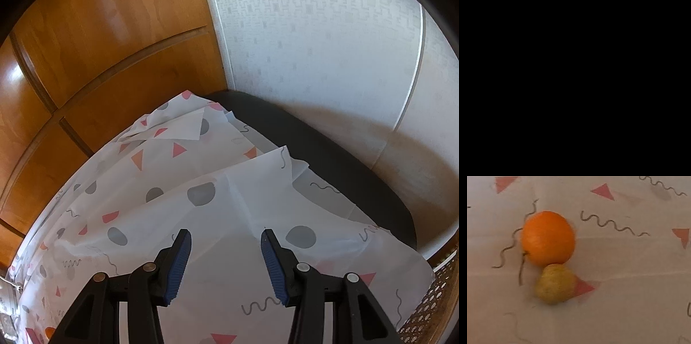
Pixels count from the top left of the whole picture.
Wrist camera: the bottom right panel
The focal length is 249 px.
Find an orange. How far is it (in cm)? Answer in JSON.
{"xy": [548, 237], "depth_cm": 16.5}
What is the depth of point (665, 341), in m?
0.172
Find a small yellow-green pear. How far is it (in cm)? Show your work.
Pixel: (553, 284)
Edge pixels: (546, 303), (566, 267)
Size in the image = sqrt((566 - 546)^2 + (303 - 267)^2) = 41 px
True size: about 2.8 cm
Distance from the camera = focal length * true size / size in the image = 249 * 2.8 / 41 = 17.0 cm
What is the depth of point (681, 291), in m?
0.199
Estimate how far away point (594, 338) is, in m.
0.165
